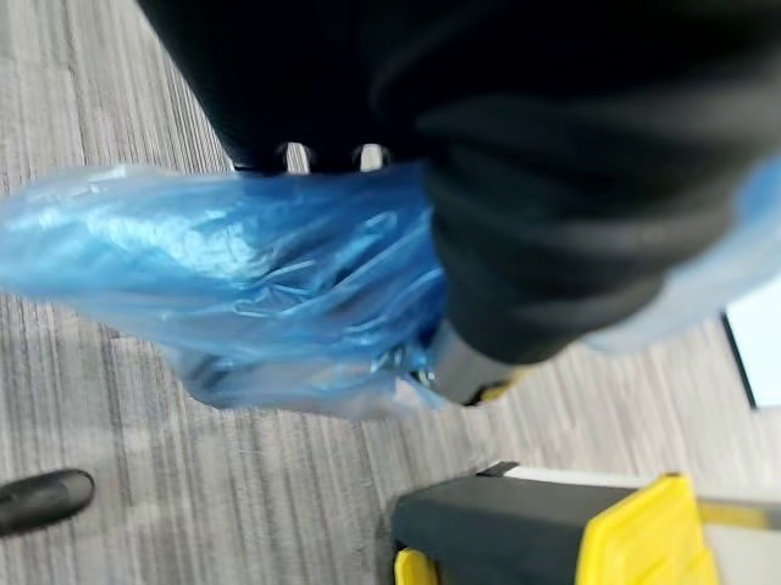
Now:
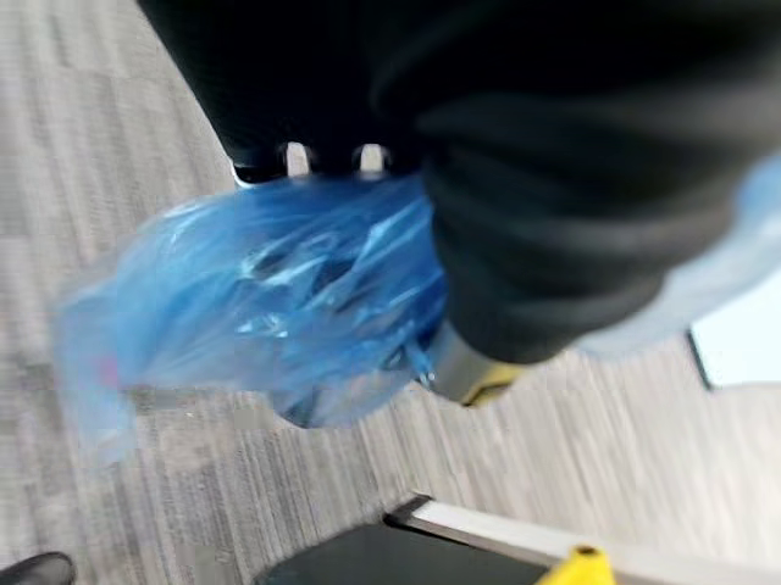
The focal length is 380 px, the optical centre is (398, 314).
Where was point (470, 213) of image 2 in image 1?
on the gripper
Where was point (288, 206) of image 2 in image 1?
moved
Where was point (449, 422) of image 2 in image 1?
[529, 407]
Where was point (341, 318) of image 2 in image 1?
moved
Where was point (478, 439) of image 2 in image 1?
[551, 425]
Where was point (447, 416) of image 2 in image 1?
[527, 402]
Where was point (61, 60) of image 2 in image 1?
hidden
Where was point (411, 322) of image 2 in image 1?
moved
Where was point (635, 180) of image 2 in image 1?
on the gripper
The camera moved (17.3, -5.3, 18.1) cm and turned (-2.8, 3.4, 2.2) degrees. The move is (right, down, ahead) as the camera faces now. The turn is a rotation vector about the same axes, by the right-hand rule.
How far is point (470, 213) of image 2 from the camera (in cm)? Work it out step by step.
Match in image 1: it moves with the camera, so can't triangulate
Estimated depth ≈ 6.3 cm
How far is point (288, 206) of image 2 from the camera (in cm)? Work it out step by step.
Match in image 1: it moved, so can't triangulate
Estimated depth ≈ 11.2 cm
